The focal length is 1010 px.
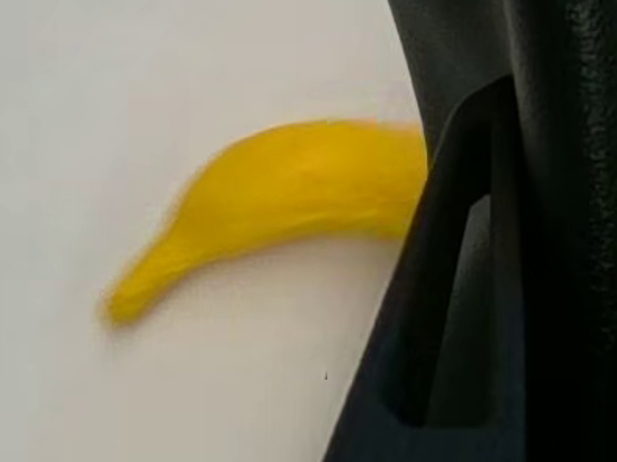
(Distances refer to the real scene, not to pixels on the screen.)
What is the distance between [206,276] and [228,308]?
13 millimetres

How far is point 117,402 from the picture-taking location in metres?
0.327

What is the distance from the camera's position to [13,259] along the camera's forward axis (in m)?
0.335

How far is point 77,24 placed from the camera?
1.150ft

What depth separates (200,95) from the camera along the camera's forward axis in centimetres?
34.6

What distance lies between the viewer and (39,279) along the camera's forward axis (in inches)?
13.15

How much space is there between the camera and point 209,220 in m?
0.314

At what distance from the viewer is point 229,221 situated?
313 millimetres

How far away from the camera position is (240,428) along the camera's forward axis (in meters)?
0.325

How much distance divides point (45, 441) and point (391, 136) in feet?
0.444

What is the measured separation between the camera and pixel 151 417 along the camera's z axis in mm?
326

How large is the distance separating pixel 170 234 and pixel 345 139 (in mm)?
59

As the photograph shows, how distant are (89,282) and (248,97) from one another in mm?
77

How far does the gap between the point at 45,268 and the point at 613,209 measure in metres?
0.264

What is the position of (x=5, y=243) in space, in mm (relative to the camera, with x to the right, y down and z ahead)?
(-89, 3, 336)

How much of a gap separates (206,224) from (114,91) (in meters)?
0.063

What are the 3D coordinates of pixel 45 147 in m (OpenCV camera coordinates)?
(-0.080, -0.027, 0.342)

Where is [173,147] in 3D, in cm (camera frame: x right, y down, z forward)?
(-4.1, -2.8, 34.2)
